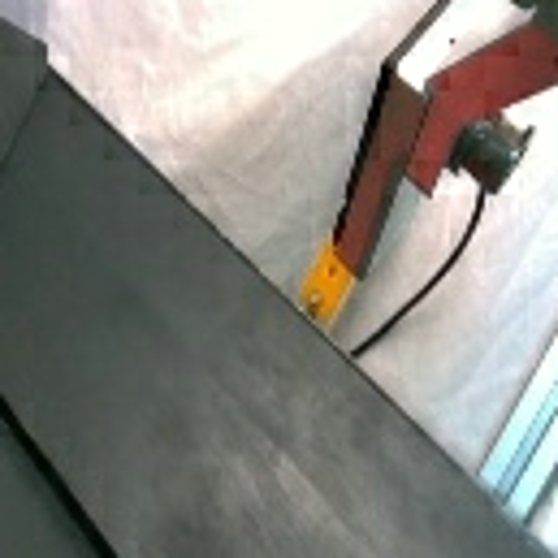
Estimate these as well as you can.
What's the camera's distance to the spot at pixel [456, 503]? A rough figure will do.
19 in

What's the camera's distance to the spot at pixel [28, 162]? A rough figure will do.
22 in

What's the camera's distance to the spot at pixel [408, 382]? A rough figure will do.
24 in

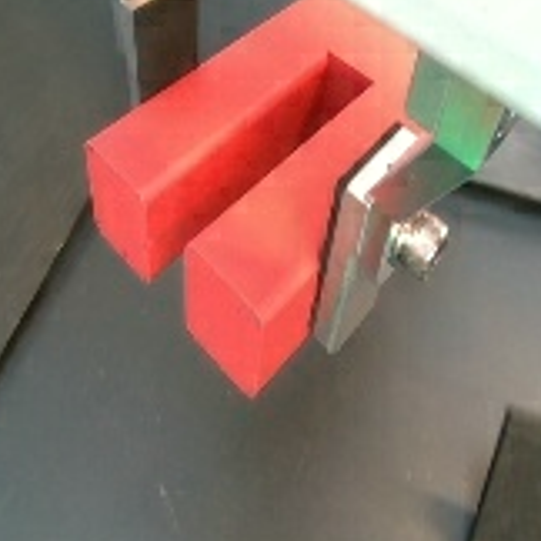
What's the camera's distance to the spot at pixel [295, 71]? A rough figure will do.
7 in

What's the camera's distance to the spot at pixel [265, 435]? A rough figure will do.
9 in

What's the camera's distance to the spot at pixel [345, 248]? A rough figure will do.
5 in

